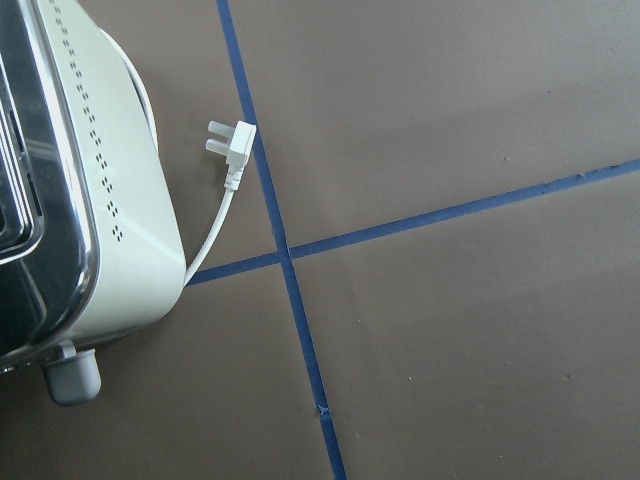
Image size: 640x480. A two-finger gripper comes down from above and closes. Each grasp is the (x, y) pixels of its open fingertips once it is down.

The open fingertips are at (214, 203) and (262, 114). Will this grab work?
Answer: Yes

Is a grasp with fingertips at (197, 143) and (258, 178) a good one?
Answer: Yes

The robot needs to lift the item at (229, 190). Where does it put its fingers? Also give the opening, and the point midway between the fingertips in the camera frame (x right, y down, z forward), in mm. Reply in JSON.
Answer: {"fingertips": [[196, 158], [261, 169]], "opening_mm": 56, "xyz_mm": [-77, -66, 392]}

